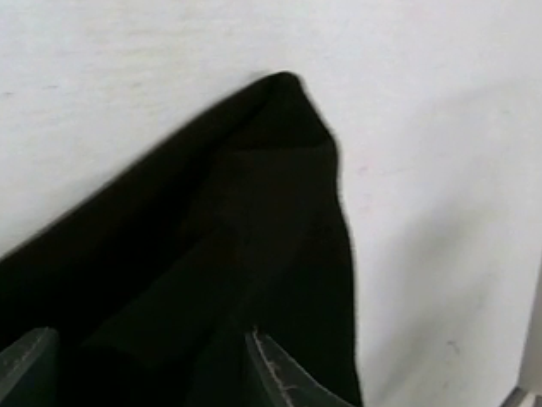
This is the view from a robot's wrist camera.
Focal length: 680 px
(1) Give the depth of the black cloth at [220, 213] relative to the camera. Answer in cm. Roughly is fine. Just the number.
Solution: 22
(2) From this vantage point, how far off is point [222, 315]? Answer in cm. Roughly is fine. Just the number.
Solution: 22
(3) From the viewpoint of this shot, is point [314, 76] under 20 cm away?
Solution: No.
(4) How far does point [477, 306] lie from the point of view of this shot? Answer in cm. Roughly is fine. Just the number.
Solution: 53
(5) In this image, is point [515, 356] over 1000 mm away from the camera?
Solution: No.
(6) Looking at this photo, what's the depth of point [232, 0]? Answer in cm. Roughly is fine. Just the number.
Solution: 22
